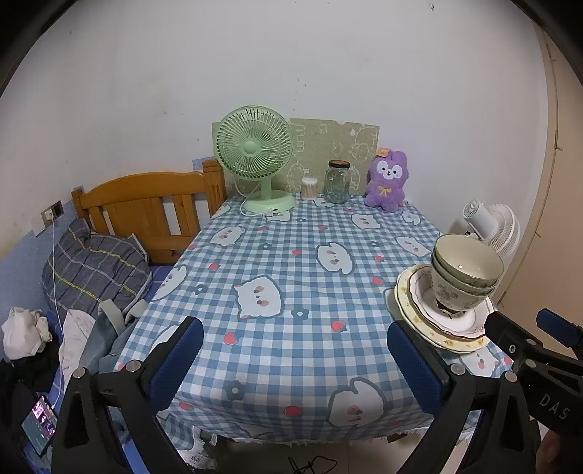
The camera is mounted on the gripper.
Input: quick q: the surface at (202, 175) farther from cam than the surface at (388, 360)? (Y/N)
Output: Y
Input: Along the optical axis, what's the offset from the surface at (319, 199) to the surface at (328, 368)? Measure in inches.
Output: -19.6 in
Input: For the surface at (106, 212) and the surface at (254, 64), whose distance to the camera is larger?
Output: the surface at (106, 212)
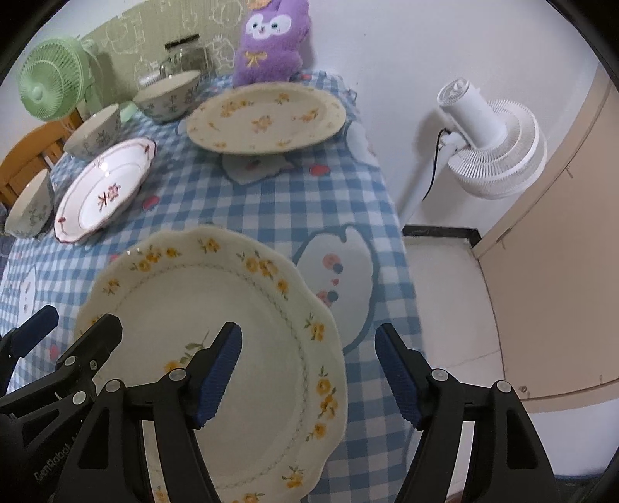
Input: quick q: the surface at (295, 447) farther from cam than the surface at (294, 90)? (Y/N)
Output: N
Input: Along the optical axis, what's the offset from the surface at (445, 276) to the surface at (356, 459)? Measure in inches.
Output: -34.8 in
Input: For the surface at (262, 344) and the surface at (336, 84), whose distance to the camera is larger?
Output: the surface at (336, 84)
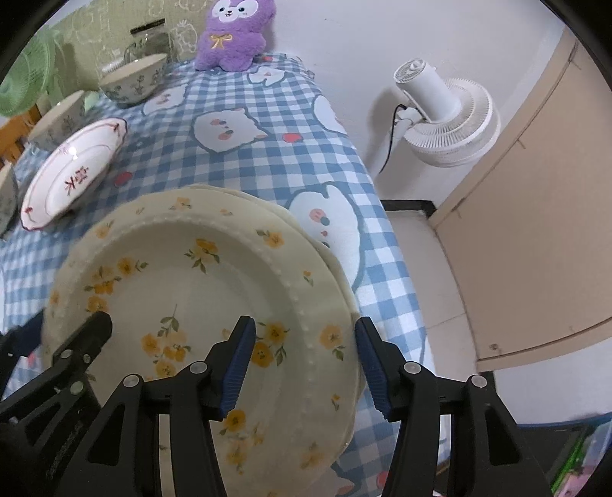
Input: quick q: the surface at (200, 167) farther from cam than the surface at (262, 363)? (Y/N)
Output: Y
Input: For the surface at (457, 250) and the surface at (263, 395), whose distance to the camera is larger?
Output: the surface at (457, 250)
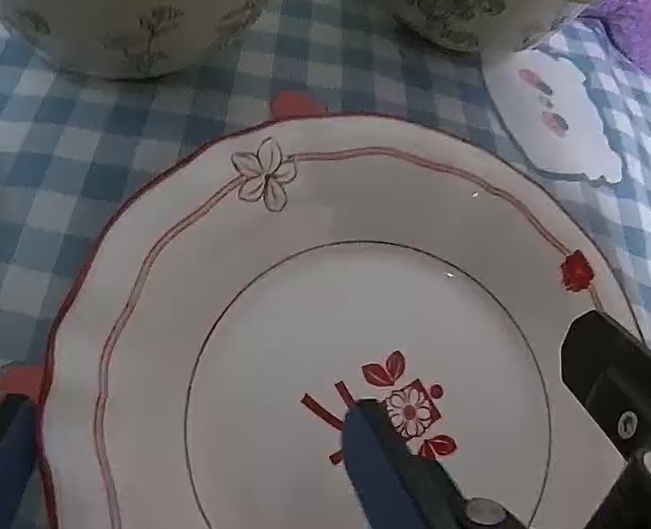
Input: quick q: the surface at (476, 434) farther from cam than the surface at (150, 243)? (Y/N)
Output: Y
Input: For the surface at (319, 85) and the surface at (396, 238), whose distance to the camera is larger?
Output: the surface at (319, 85)
